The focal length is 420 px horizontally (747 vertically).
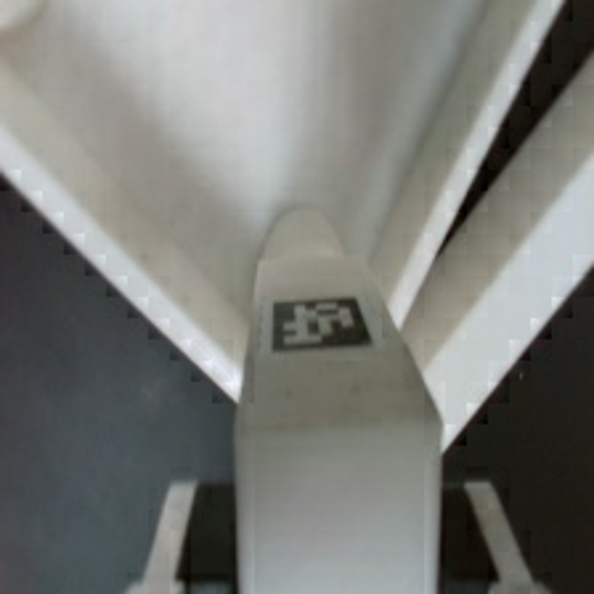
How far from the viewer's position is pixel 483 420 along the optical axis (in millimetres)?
185

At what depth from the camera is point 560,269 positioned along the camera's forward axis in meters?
0.14

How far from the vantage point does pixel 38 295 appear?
154mm

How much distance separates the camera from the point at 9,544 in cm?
17.5

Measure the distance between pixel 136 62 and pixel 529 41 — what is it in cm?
12.2

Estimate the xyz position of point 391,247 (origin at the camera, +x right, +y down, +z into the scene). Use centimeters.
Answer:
(3.2, -0.9, 14.8)

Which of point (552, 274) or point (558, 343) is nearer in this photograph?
point (552, 274)

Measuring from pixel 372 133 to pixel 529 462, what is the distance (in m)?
0.12

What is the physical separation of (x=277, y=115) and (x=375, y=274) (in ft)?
0.16

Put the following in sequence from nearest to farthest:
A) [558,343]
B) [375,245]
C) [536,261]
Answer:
[536,261]
[375,245]
[558,343]

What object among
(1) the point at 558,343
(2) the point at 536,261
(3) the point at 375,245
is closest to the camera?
(2) the point at 536,261

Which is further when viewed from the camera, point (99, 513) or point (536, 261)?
point (99, 513)

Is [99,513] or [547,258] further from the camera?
[99,513]

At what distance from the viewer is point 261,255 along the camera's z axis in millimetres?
156

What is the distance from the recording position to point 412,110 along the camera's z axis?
0.15 metres

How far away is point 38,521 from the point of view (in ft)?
0.57

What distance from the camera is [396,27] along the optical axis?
0.14 meters

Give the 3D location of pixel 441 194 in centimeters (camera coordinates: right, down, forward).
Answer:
(4.4, -1.7, 13.1)

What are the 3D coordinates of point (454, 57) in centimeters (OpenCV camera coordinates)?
(5.4, -4.7, 14.8)

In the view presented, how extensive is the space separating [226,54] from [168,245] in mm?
43

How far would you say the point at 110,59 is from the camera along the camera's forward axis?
138mm

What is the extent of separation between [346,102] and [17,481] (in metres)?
0.15

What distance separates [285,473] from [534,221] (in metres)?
0.11
